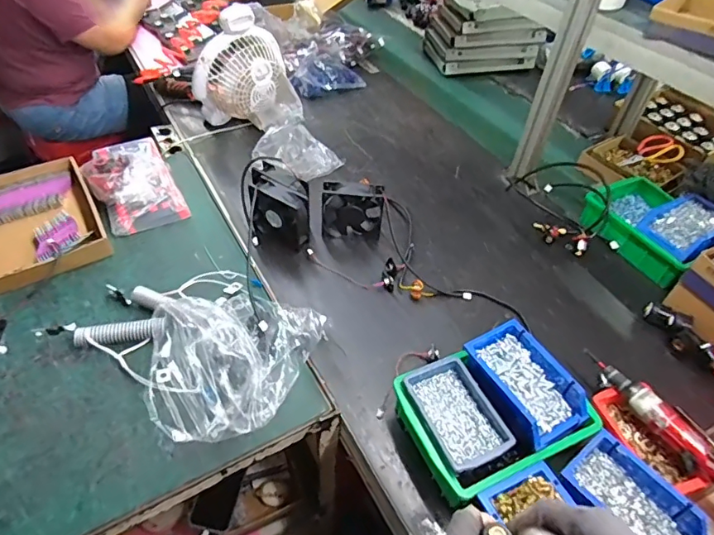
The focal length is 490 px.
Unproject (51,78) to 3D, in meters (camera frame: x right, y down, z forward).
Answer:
(-0.936, -0.581, 1.427)

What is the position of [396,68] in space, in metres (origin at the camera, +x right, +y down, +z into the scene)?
(0.125, -0.635, 1.520)

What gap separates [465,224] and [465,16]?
74.4 centimetres

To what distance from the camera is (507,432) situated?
2.139 feet

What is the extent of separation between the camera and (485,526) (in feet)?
1.300

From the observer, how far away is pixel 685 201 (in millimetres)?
959

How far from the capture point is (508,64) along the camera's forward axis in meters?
1.523

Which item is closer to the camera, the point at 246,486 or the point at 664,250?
the point at 664,250

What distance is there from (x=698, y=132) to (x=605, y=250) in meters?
0.489

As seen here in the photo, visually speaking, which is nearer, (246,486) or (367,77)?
(246,486)

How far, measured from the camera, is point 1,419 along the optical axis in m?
0.698

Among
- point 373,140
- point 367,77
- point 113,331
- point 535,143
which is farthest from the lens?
point 367,77

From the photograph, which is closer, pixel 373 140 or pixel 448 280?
pixel 448 280

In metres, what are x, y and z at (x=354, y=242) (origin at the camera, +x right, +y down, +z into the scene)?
(-0.006, -0.052, 0.992)

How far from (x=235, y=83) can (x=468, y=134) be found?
61.2cm

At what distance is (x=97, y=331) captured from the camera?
76.8 centimetres

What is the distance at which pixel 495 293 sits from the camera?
93.2 centimetres

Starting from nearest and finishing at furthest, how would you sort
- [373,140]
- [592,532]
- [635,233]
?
[592,532] < [635,233] < [373,140]

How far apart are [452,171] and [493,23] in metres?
0.597

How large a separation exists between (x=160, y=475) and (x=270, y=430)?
6.14 inches

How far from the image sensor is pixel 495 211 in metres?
1.076

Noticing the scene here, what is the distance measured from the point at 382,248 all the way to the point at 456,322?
215 mm

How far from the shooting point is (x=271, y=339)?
2.550ft
